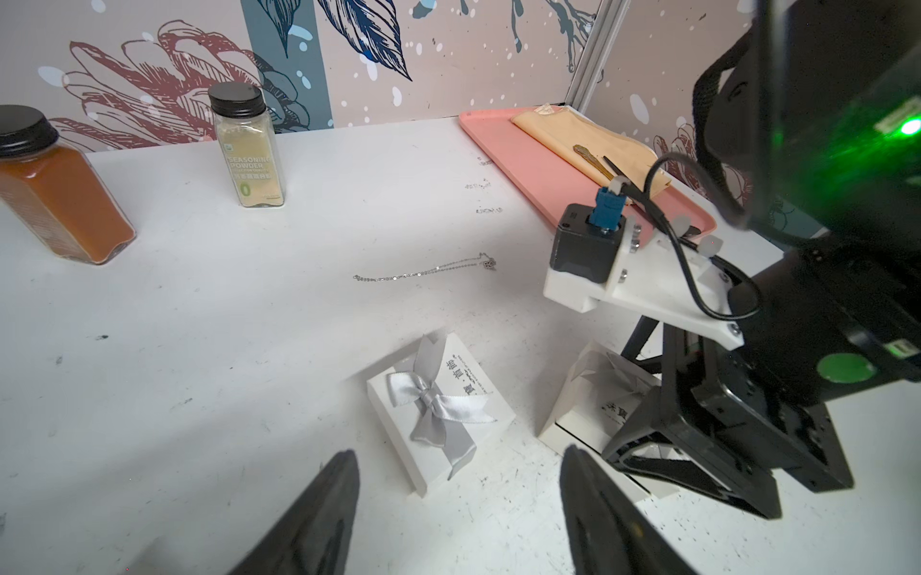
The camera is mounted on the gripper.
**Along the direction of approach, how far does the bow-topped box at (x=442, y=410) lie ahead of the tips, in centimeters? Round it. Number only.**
9

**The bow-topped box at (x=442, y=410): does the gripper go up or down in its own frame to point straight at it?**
down

